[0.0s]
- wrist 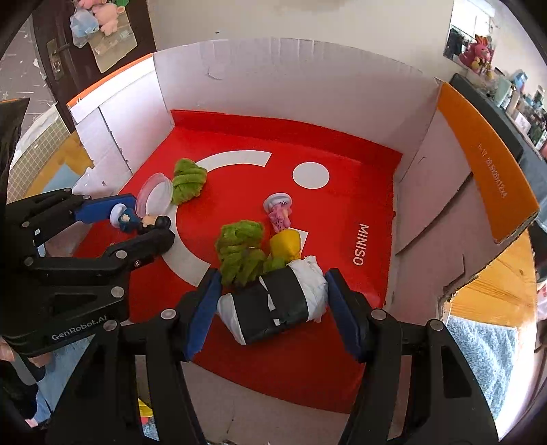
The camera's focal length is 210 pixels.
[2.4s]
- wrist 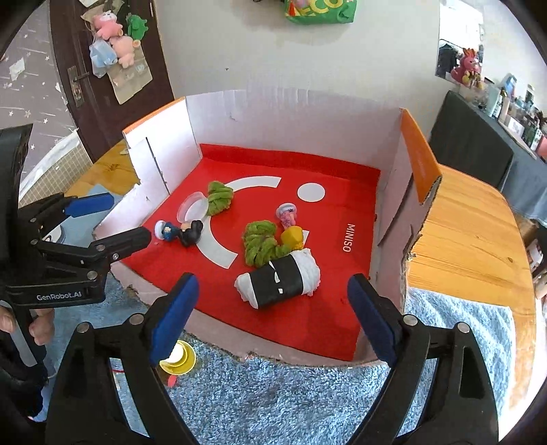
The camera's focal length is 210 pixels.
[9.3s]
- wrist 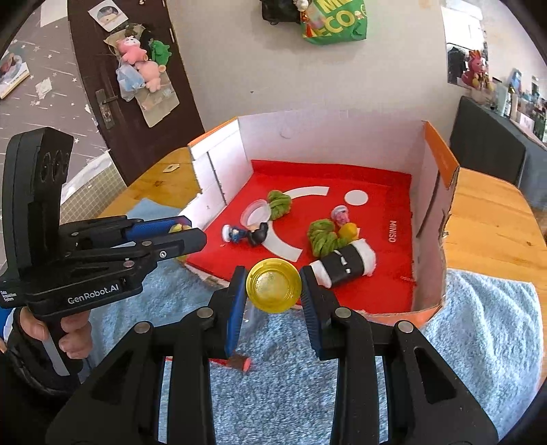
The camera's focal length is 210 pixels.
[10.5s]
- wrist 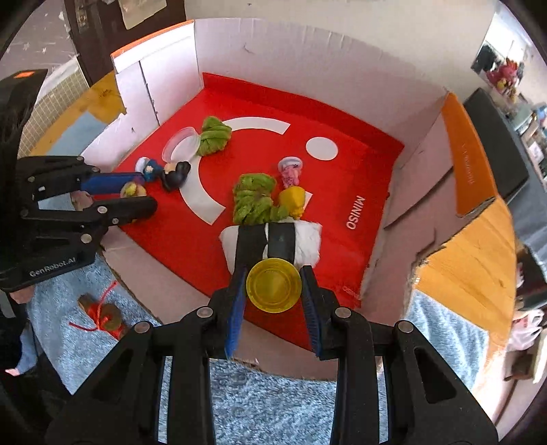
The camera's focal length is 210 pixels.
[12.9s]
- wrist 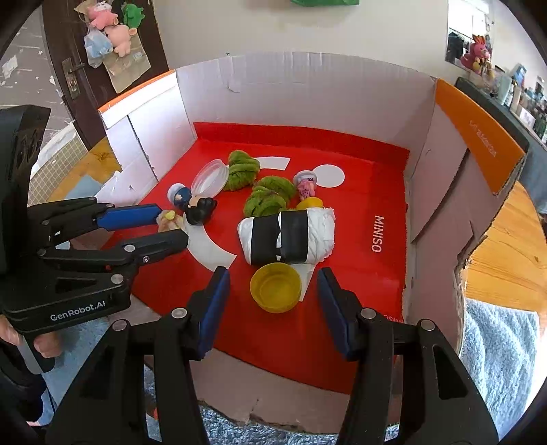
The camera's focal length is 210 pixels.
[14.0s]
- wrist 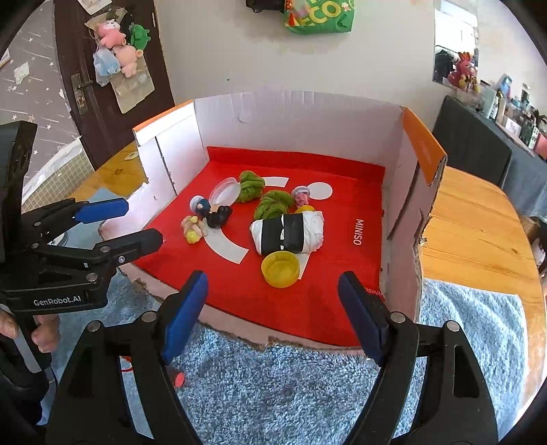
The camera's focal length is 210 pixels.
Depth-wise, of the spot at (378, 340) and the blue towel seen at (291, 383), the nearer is the spot at (378, 340).
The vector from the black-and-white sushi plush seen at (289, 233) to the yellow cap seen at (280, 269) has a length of 3.1 cm.
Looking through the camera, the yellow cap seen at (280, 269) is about 16.7 cm away.
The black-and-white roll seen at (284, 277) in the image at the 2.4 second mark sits 15.0 cm from the camera.
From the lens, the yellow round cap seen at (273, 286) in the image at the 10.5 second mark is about 11.2 cm away.
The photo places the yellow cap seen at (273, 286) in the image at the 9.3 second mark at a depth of 11.2 cm.
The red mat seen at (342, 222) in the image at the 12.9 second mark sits 15.8 cm from the camera.
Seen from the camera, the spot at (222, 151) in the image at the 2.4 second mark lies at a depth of 29.0 cm.
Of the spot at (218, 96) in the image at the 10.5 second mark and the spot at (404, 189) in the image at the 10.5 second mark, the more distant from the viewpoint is the spot at (218, 96) in the image at the 10.5 second mark.
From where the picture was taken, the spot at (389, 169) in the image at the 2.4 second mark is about 21.2 cm away.
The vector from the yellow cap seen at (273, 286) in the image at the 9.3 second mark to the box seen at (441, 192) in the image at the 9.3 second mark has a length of 16.5 cm.
